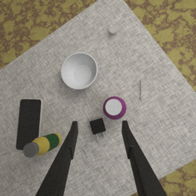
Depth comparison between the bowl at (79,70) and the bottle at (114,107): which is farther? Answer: The bowl
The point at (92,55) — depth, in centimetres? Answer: 41.7 centimeters
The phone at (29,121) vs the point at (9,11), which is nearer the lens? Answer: The phone at (29,121)
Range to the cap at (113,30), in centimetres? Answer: 39.9 centimeters
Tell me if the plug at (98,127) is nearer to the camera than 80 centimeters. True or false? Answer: True
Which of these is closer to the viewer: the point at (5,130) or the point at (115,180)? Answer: The point at (115,180)
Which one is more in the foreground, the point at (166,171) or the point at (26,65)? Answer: The point at (166,171)
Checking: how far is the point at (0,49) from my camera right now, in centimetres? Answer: 149.1 centimeters
